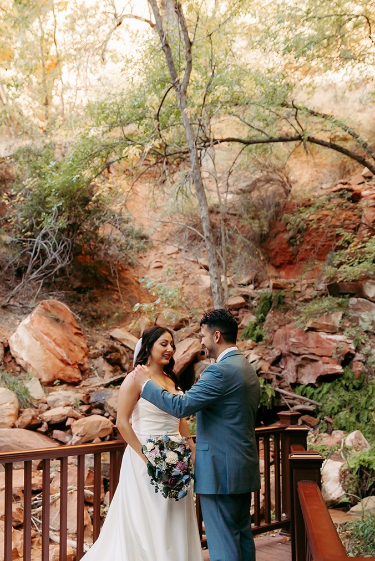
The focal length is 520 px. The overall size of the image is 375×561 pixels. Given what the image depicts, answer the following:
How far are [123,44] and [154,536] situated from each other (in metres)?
10.5

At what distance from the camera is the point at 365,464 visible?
670 centimetres

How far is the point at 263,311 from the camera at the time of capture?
34.3 ft

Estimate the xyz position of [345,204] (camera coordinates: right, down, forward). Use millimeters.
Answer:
(3289, -1553, 11120)

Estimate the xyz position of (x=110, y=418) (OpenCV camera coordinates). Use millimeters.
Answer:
(-1280, 2305, 8386)

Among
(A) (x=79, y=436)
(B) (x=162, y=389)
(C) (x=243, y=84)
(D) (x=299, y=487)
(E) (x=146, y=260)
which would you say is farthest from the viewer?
(E) (x=146, y=260)

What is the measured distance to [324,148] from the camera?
40.2 feet

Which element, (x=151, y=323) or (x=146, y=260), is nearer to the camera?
(x=151, y=323)

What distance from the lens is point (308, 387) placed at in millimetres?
8883

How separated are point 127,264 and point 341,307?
5492mm

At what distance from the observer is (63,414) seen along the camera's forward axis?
801 cm

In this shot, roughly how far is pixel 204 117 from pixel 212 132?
672 mm

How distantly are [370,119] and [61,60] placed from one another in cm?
737

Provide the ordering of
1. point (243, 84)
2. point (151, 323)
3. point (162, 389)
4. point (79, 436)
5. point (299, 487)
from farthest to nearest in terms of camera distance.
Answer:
1. point (151, 323)
2. point (243, 84)
3. point (79, 436)
4. point (162, 389)
5. point (299, 487)

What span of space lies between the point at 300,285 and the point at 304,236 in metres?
1.46

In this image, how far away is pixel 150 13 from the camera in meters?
10.1

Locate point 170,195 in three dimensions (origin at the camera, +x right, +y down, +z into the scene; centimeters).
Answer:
(-38, -187, 1174)

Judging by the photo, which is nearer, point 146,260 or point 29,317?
point 29,317

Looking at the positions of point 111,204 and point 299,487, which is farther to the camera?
point 111,204

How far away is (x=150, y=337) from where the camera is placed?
342cm

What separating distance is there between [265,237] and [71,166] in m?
4.86

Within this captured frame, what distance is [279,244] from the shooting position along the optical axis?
476 inches

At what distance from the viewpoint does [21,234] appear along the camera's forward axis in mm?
11584
